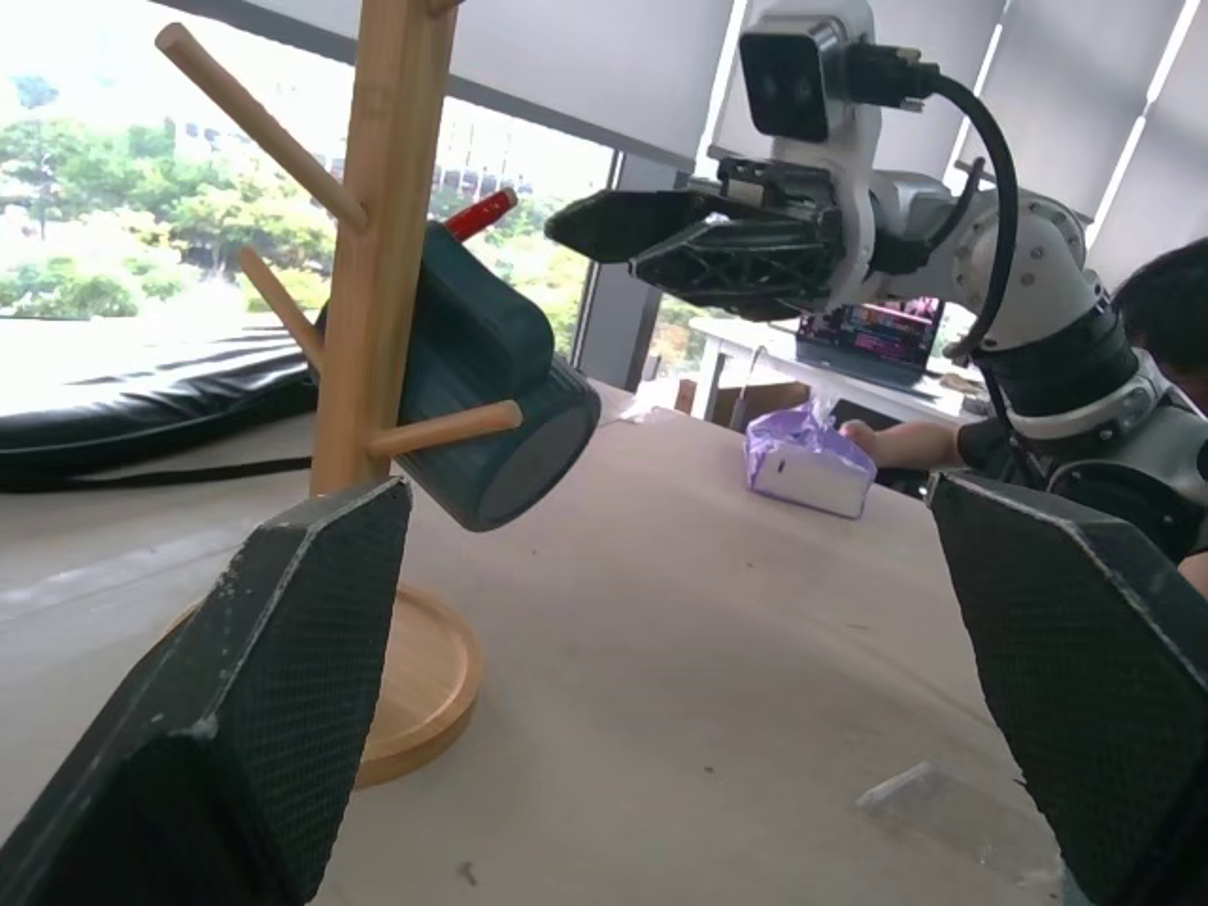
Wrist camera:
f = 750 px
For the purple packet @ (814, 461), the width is 11.0 cm.
